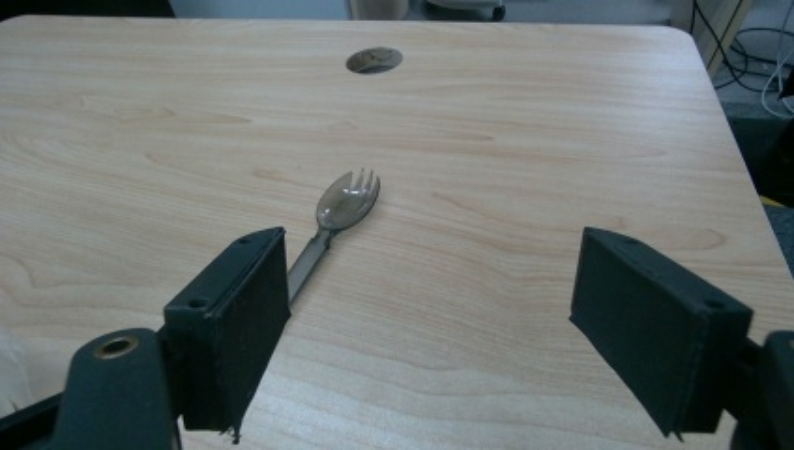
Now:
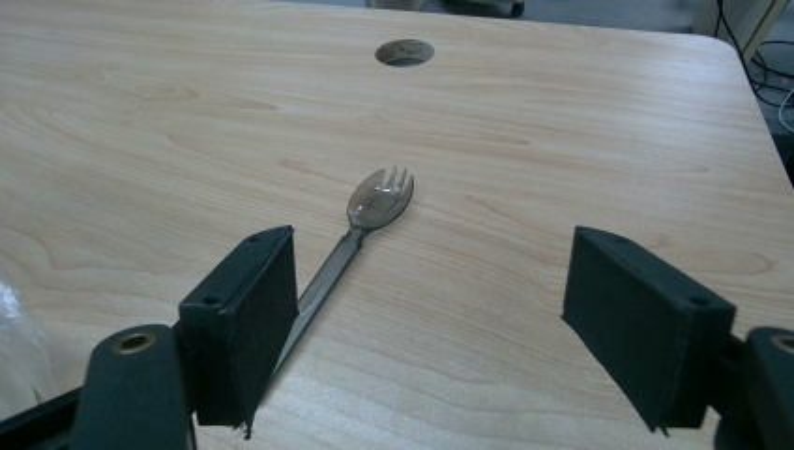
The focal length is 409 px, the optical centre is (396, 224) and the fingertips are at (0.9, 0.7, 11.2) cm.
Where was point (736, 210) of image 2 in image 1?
[692, 190]
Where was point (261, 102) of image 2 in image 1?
[235, 116]
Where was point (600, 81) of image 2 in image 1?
[563, 76]
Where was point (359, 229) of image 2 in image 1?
[327, 230]
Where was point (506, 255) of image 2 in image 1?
[470, 247]
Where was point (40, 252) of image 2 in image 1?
[20, 273]
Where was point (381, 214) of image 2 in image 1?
[348, 215]
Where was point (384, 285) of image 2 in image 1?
[352, 283]
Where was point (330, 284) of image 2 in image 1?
[299, 284]
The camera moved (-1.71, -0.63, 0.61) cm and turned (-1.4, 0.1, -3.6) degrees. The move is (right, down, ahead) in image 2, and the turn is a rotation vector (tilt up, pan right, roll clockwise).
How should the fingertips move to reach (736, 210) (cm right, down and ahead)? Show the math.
Match in image 1: (692, 190)
Lens distortion: small
Without the rotation = (692, 190) rotated by (1.4, -0.1, 3.6) degrees = (693, 199)
Shift in x = 693 - 736 = -43 px
Pixels from centre = 693 - 396 = 297 px
Depth = (focal length * move right - pixels from centre * move ahead) / shift = (409 * (-1.71) - 297 * 0.61) / (-43) = (-699.39 - 181.17) / (-43) = -880.56 / (-43) = 20.5 cm
Right of the camera: about 17.3 cm
Down from the camera: about -0.7 cm
From the fingertips = (right, down, depth) - fingertips = (17.3, -0.7, 20.5) - (0.9, 0.7, 11.2) = (16.4, -1.4, 9.3) cm
Between the fingers? no
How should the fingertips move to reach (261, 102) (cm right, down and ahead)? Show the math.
Match in image 1: (235, 116)
Lens distortion: small
Without the rotation = (235, 116) rotated by (1.4, -0.1, 3.6) degrees = (241, 95)
Shift in x = 241 - 261 = -20 px
Pixels from centre = 241 - 396 = -155 px
Depth = (focal length * move right - pixels from centre * move ahead) / shift = (409 * (-1.71) - (-155) * 0.61) / (-20) = (-699.39 - (-94.55)) / (-20) = -604.84 / (-20) = 30.2 cm
Right of the camera = (x - centre x) * depth / focal length = (261 - 396) * 30.2 / 409 = -10.0 cm
Down from the camera = (y - centre y) * depth / focal length = (102 - 224) * 30.2 / 409 = -9.0 cm
From the fingertips = (right, down, depth) - fingertips = (-10.0, -9.0, 30.2) - (0.9, 0.7, 11.2) = (-10.9, -9.7, 19.0) cm
Between the fingers? no
